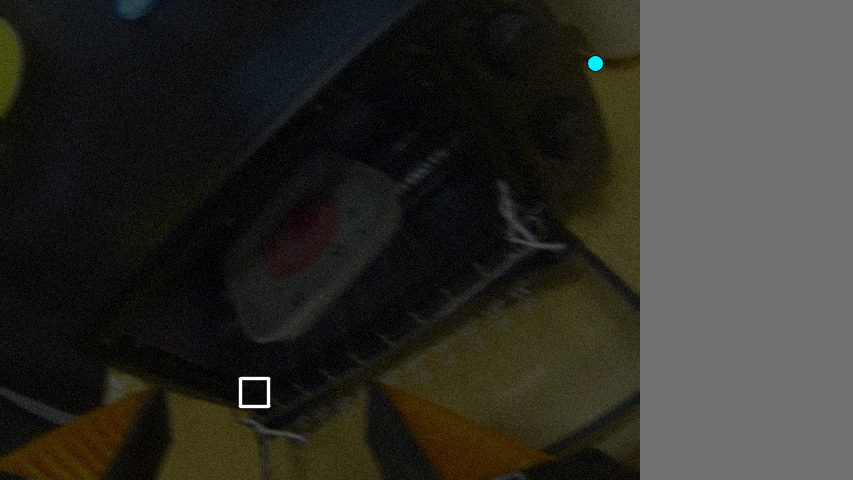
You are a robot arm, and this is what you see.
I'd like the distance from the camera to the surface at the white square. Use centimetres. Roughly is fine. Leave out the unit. 24
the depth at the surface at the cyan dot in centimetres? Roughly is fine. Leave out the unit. 26
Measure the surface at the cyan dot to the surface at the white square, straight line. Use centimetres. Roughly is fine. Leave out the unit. 41
